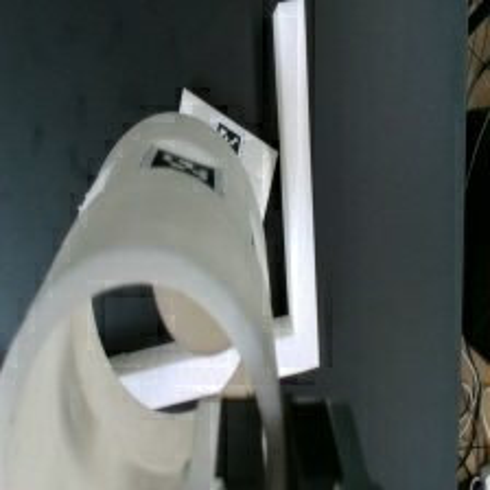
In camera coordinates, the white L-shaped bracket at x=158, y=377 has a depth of 11.5 inches.
